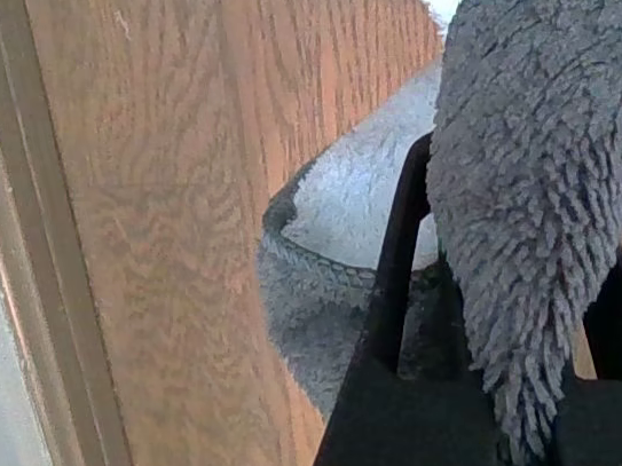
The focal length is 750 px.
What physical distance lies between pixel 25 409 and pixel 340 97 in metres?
0.285

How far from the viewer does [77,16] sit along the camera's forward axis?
0.468m

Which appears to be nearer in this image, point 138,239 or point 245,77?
point 245,77

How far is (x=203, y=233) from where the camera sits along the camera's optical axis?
52.6 centimetres

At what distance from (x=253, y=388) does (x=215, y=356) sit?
0.039 m

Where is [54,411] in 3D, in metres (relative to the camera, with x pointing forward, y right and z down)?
(0.535, -0.168, 0.118)

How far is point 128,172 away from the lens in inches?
20.18

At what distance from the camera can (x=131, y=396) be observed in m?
0.602

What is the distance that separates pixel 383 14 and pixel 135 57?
15.5cm

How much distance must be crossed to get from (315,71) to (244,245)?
0.440 feet

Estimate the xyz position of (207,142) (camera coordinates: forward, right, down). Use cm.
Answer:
(49.4, -6.5, -5.8)

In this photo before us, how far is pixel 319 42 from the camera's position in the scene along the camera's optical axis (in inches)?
17.83

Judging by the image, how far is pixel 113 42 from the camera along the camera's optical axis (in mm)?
473

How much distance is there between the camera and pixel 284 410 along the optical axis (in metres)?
0.588

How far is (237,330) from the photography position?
55.9cm

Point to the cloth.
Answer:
(574, 145)
